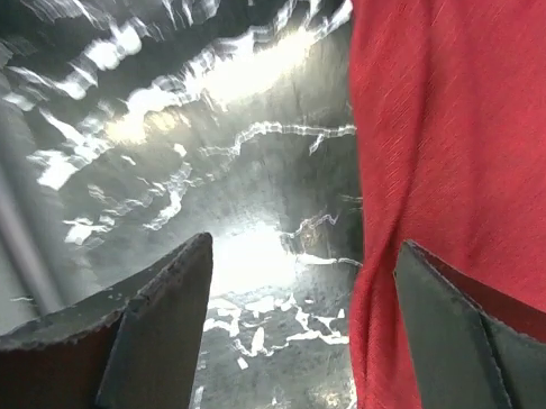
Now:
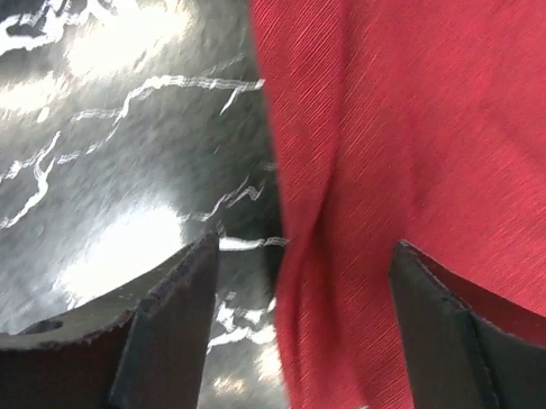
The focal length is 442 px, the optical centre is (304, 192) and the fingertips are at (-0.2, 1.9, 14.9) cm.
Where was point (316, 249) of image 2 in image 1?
[387, 269]
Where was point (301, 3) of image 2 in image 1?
[386, 72]
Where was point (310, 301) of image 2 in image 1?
[380, 312]
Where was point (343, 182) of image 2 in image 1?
[413, 215]
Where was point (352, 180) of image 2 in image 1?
[421, 214]
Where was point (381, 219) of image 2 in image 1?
[447, 251]
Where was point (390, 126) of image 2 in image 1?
[459, 172]
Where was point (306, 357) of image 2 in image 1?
[373, 360]
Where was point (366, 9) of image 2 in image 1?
[445, 73]
